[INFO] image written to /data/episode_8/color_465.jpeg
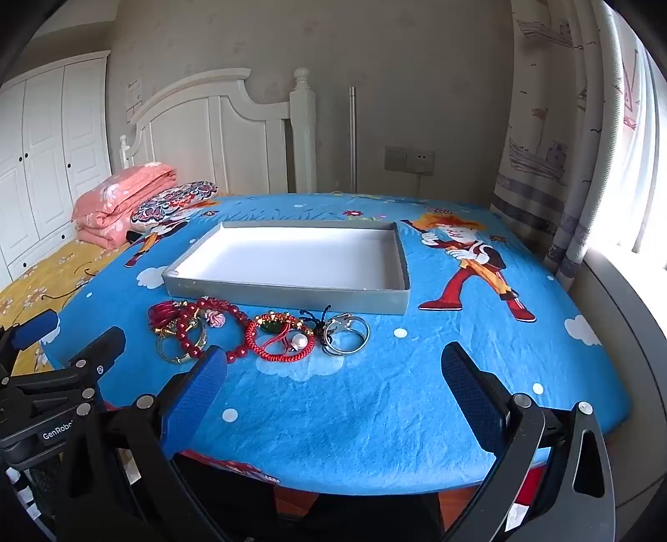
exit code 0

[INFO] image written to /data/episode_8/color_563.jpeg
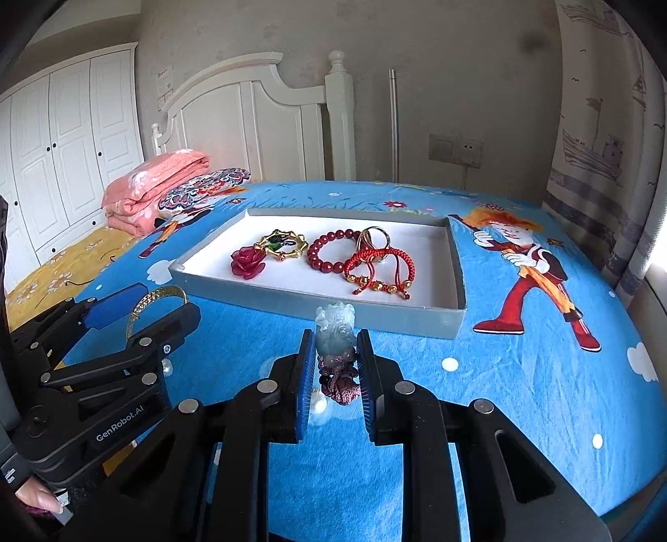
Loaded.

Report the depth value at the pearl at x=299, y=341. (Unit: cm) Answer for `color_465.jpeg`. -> 21.7
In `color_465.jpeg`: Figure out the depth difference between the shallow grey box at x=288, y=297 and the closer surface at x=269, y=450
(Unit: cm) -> 11.5
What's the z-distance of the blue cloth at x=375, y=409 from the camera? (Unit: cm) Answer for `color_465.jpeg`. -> 17.0
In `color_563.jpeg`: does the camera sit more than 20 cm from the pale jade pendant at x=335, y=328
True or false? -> False
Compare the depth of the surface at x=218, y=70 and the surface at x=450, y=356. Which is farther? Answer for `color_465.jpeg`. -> surface at x=218, y=70
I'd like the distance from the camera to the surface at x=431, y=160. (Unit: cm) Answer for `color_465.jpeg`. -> 78.3
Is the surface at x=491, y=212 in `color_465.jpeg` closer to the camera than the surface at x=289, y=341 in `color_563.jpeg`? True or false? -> False
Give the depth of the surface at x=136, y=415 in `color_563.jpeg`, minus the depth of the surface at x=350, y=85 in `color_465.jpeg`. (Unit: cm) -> -66.3
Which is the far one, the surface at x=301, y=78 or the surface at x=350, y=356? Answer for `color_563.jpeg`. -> surface at x=301, y=78
